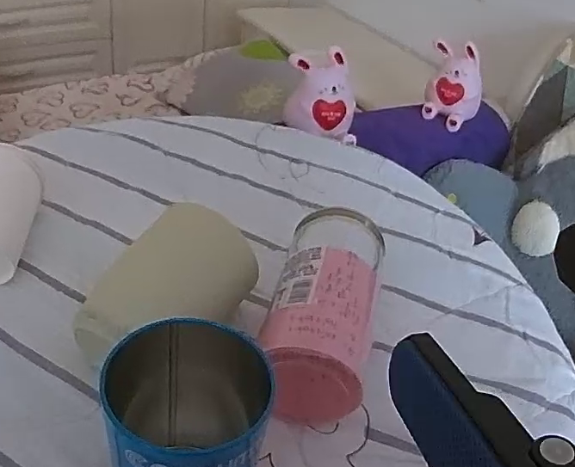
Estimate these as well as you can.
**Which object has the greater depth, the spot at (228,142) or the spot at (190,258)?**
spot at (228,142)

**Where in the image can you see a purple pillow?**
(429,135)

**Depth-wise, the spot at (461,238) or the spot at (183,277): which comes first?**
spot at (183,277)

